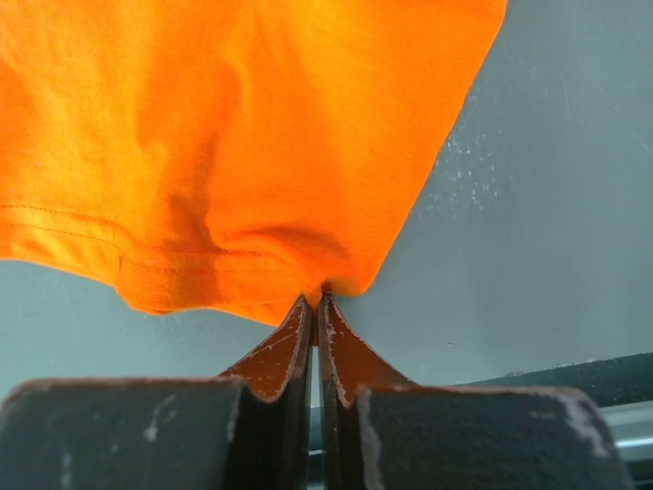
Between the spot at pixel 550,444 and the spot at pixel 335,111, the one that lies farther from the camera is the spot at pixel 335,111.
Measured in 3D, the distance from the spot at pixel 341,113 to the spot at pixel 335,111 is 0.2 cm.
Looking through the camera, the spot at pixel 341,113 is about 12.6 cm away.
